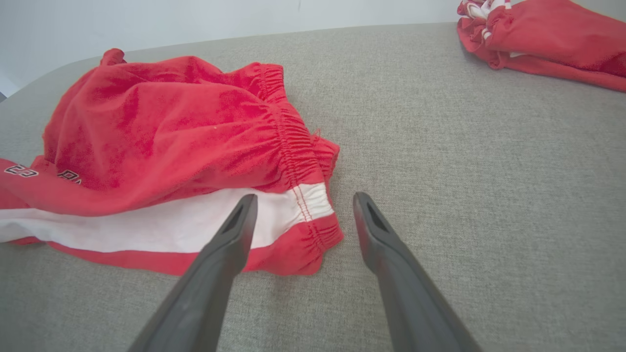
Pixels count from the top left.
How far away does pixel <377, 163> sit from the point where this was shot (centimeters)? The depth is 17.4 cm.
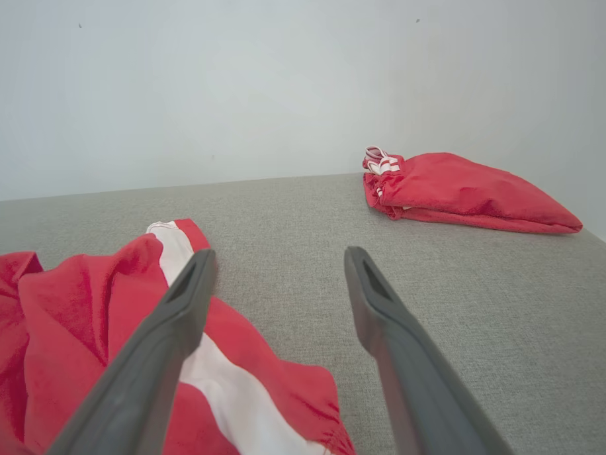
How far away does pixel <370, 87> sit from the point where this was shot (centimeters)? The depth is 61.9 cm.
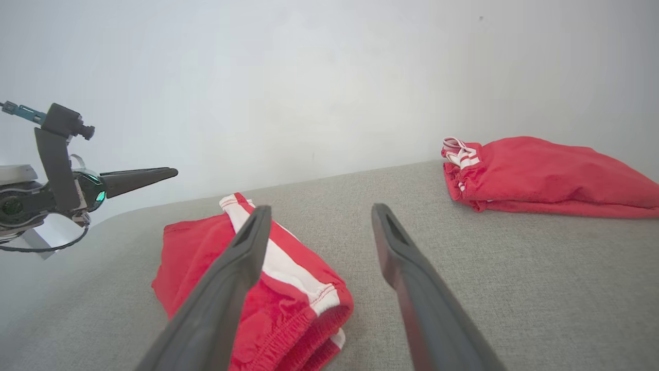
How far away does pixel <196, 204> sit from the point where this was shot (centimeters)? The depth is 51.1 cm.
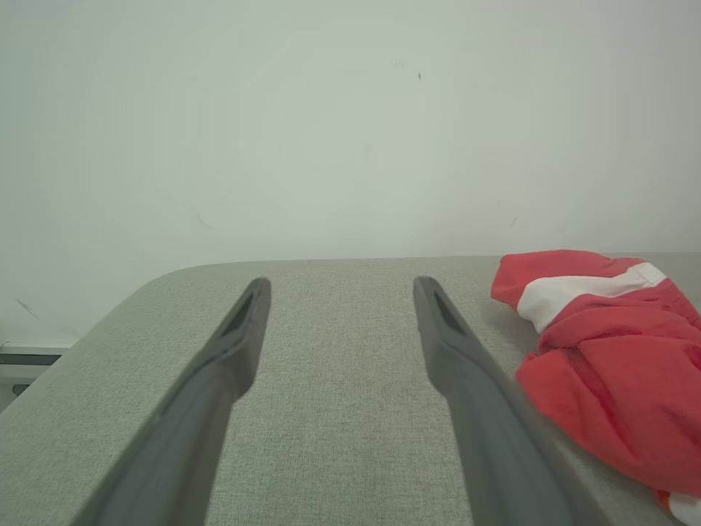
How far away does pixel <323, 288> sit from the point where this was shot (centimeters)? The depth is 44.0 cm.
